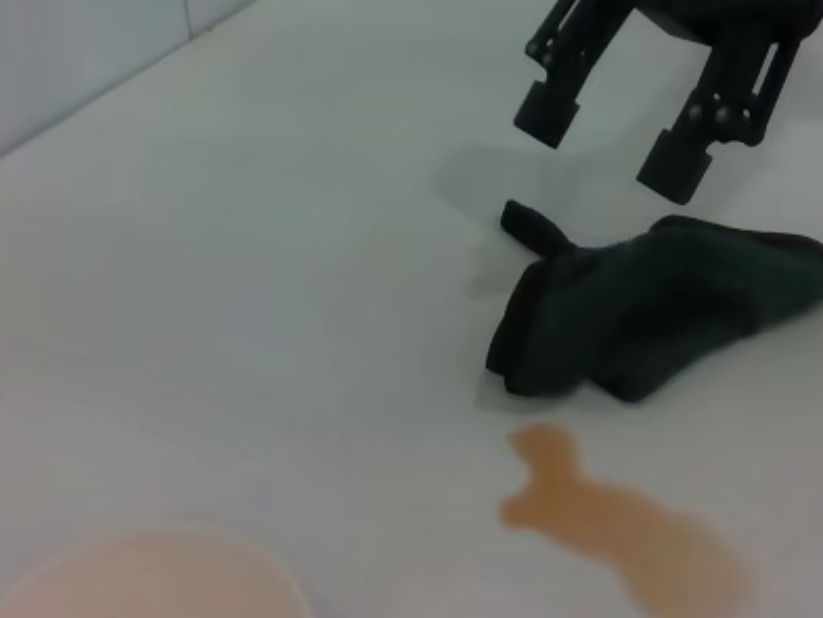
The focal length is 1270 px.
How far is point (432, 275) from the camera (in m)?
0.51
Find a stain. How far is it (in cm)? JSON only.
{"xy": [627, 545], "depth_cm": 38.4}
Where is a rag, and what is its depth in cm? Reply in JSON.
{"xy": [658, 304], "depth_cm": 44.8}
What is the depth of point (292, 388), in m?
0.46
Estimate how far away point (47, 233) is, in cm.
55.8
